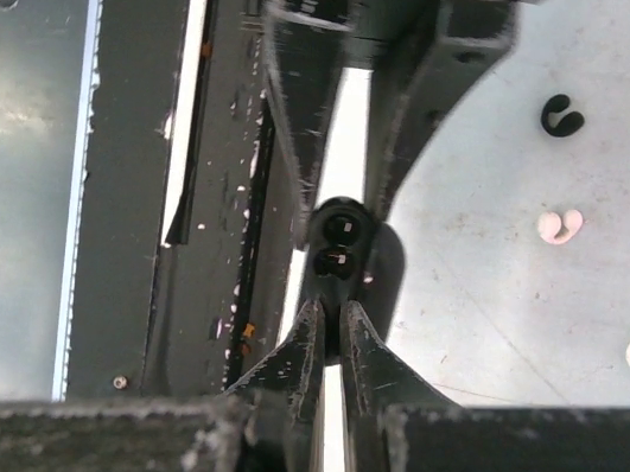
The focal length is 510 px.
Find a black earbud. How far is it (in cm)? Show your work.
Pixel: (570, 123)
Edges: (547, 102), (572, 133)
Size in pixels = sqrt((572 - 547)^2 + (133 - 102)^2) = 40 px
Real size ≈ 2.5 cm
Depth = focal length * real size / size in pixels = 510 * 2.5 / 40 = 31.9 cm
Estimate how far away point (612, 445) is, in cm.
3.3
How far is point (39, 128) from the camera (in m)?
0.354
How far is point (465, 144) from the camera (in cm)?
33.4
